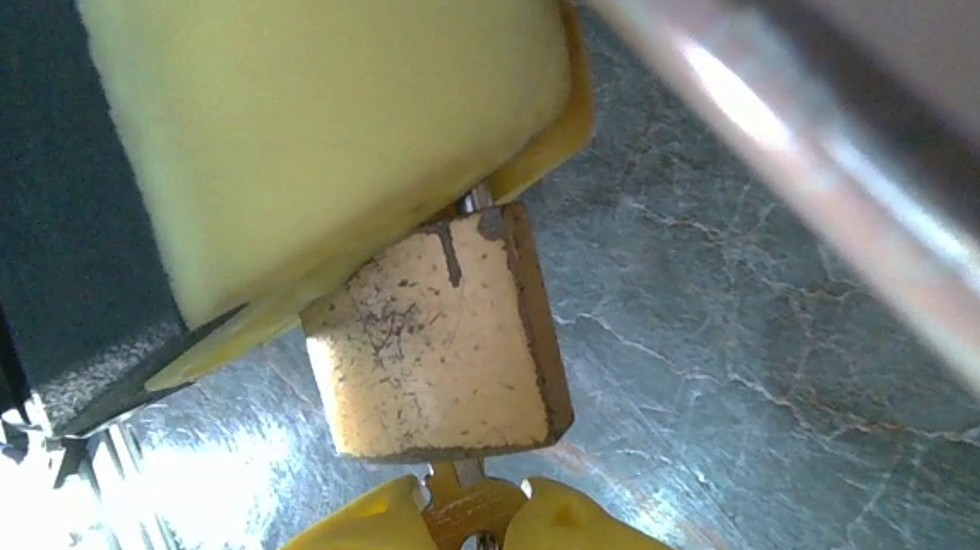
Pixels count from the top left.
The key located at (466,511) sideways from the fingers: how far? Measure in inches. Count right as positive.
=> -0.1
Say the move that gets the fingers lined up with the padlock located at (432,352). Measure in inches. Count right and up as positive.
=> [-0.2, 1.3]
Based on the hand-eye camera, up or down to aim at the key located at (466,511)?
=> up
